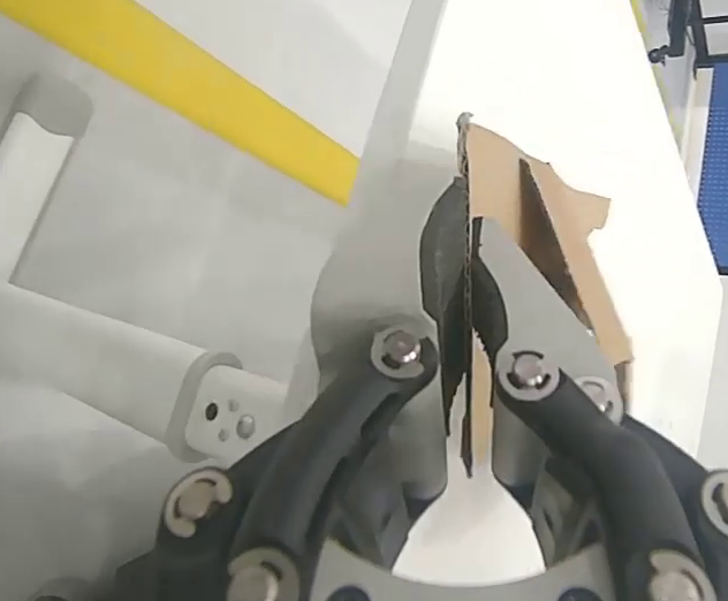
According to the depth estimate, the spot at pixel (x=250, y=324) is 0.90 m from the camera.
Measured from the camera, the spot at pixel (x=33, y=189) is 0.63 m away.
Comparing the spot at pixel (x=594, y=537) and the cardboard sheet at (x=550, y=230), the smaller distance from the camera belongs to the spot at pixel (x=594, y=537).
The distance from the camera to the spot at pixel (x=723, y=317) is 2.92 m.
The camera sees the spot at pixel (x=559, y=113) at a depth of 0.23 m.
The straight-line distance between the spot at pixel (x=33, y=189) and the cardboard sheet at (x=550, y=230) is 0.61 m.
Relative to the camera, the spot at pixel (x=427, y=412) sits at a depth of 0.09 m.
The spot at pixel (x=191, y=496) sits 0.08 m from the camera.
